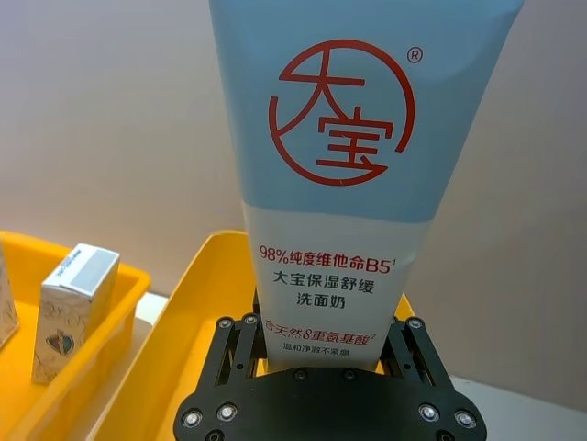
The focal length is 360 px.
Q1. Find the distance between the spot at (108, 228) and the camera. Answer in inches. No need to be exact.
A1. Roughly 16 inches.

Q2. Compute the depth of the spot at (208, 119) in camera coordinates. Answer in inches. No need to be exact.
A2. Roughly 14 inches.

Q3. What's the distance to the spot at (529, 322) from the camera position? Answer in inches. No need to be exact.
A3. Roughly 16 inches.

